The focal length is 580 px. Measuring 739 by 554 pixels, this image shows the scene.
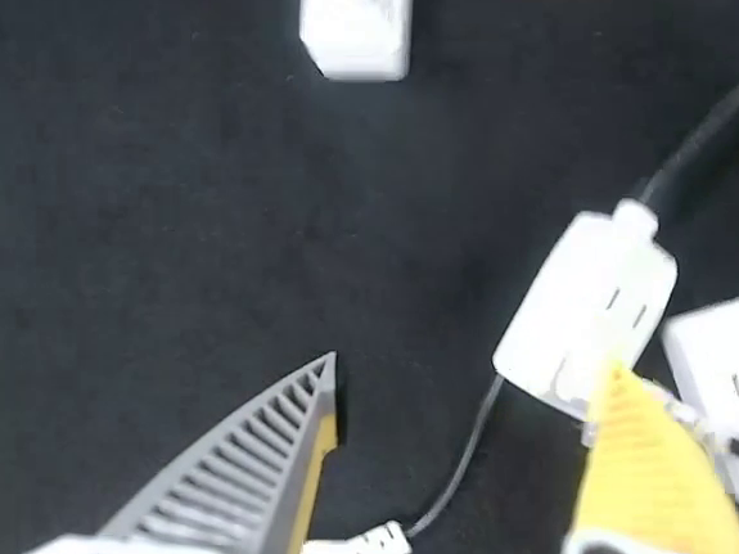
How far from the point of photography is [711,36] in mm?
183

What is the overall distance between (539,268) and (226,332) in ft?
0.34

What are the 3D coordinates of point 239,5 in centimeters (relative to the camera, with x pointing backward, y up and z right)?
(-21.2, 9.8, -4.7)

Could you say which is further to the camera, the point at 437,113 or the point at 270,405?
the point at 437,113

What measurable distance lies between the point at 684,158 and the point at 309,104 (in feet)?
0.40

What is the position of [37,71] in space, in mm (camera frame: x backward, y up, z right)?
(-224, 78, -126)

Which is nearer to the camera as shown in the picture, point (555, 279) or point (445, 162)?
point (555, 279)

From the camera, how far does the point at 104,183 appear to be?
213mm

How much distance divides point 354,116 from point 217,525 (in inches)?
5.84

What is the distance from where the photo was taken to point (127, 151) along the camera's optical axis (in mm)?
213

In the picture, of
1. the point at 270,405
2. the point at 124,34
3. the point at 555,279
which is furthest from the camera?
the point at 124,34

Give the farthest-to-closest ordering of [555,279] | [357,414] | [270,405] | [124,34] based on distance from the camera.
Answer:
[124,34]
[357,414]
[555,279]
[270,405]

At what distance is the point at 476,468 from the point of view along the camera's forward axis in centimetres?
18.0

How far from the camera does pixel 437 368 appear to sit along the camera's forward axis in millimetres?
185

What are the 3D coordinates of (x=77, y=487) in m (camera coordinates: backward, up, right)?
(-0.201, -0.072, -0.100)

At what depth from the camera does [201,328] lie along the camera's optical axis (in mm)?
200

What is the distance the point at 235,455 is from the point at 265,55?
156 millimetres

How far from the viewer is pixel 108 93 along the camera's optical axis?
0.22 meters

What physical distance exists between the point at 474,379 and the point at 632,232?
0.06 metres

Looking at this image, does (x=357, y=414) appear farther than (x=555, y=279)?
Yes

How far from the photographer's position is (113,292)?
0.21m

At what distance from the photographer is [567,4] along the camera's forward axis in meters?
0.19
